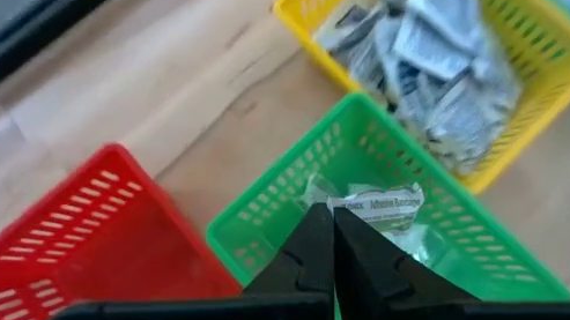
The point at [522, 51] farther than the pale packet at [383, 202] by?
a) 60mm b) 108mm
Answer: b)
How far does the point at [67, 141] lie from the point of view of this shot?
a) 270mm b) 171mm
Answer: a)
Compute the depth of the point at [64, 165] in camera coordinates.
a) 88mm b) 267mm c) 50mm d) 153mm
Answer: b)
